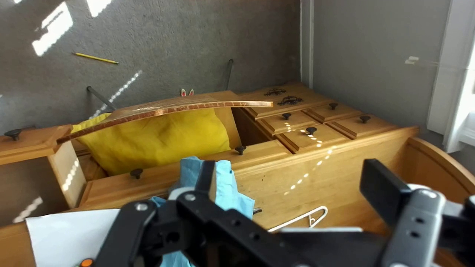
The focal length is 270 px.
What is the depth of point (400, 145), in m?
0.759
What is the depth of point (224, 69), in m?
1.294
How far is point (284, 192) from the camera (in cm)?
69.6
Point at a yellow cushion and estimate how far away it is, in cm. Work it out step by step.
Position in the image: (159, 141)
Edges: (91, 154), (223, 126)
Size in the image = sqrt((223 - 91)^2 + (154 - 126)^2) = 135 px
True size: about 39.7 cm
Distance from the camera = focal length * true size / size in the image = 270 * 39.7 / 135 = 79.4 cm
